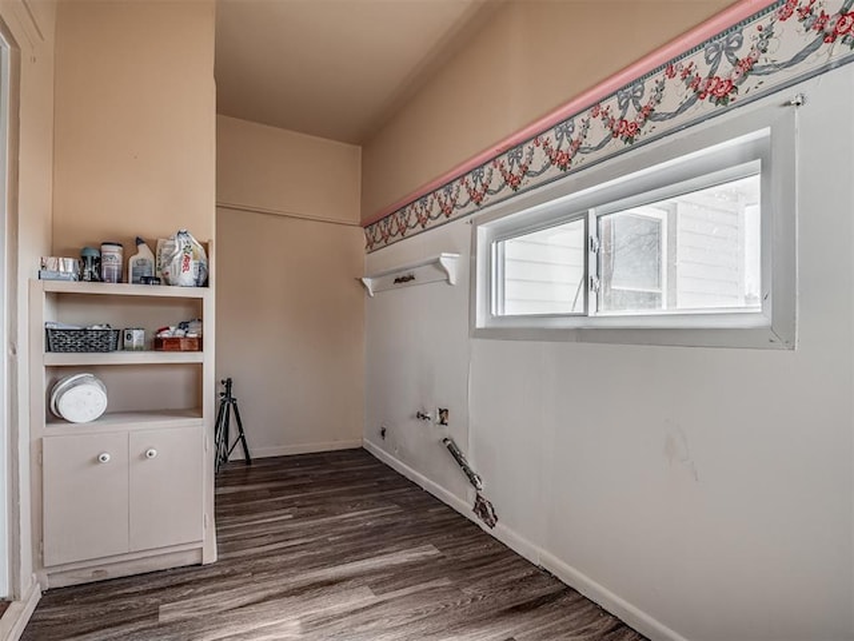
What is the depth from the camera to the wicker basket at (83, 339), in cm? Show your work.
Edges: (45, 340), (119, 339)
Actual size across the view ≈ 31.7 cm
Size in pixels = √((119 − 45)² + (340 − 339)²) = 74 px
Focal length ≈ 460 px
Distance from the camera = focal length × actual size / size in pixels = 460 × 31.7 / 74 = 197.1 cm
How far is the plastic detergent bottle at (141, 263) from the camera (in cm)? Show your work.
Edges: (138, 236), (138, 284)
Actual size across the view ≈ 22.1 cm
Size in pixels = 284 − 236 = 48 px
Distance from the camera = focal length × actual size / size in pixels = 460 × 22.1 / 48 = 211.8 cm
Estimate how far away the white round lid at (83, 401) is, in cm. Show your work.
Edges: (51, 399), (108, 399)
Actual size across the view ≈ 24.2 cm
Size in pixels = 108 − 51 = 57 px
Distance from the camera = focal length × actual size / size in pixels = 460 × 24.2 / 57 = 195.3 cm
